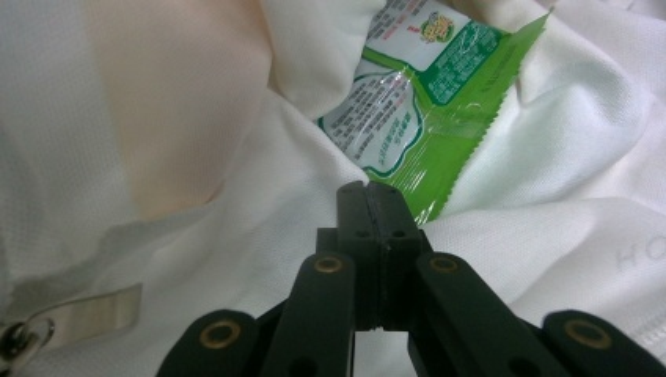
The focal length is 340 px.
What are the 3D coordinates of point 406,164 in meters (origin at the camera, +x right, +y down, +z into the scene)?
(0.030, -0.010, 0.141)

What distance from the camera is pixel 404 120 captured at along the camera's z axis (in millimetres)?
142

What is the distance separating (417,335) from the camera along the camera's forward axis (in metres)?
0.074

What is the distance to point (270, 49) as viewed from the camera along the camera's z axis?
0.386 feet

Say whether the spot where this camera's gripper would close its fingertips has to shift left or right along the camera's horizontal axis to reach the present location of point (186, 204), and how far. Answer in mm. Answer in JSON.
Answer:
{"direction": "left", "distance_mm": 54}

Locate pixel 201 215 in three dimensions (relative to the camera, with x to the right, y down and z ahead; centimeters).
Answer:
(-4.1, 0.9, 10.7)

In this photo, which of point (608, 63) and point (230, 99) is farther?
point (608, 63)

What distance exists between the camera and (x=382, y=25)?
0.153 meters

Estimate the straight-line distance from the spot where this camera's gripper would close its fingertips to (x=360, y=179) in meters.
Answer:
0.011

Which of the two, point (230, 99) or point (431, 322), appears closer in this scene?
point (431, 322)

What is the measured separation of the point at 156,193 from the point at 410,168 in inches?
3.70

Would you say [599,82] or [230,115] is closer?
[230,115]

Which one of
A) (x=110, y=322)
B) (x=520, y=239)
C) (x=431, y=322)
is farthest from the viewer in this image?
(x=520, y=239)

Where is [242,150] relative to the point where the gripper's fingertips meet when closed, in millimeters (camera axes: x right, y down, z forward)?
(-40, -21, 2)

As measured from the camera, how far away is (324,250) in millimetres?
83

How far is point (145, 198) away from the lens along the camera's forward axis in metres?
0.094

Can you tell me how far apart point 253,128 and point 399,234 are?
0.062m

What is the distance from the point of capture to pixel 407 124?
142mm

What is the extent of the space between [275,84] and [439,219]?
80 mm

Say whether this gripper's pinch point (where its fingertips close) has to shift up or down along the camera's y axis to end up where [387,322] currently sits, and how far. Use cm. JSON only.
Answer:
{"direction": "down", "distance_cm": 2.4}

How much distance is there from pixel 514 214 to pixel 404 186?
46 millimetres

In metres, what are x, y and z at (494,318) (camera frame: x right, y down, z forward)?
(0.027, 0.022, 0.057)

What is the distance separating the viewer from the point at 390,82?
0.141 meters

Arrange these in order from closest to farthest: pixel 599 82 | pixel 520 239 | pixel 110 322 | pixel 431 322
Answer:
1. pixel 431 322
2. pixel 110 322
3. pixel 520 239
4. pixel 599 82

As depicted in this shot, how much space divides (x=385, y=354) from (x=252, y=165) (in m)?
0.074

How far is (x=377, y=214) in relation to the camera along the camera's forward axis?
88 mm

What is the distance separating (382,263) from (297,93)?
6.6 cm
